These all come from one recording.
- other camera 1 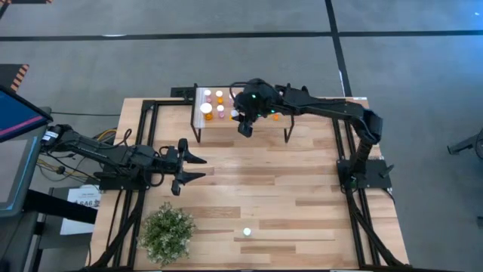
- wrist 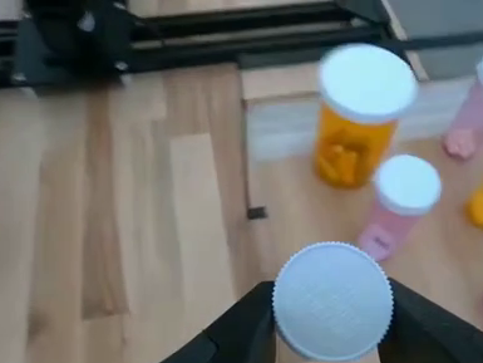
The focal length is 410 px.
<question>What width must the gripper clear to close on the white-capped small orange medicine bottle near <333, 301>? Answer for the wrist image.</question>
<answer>2.6 cm</answer>
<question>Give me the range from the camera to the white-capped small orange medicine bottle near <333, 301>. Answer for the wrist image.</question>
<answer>8.6 cm</answer>
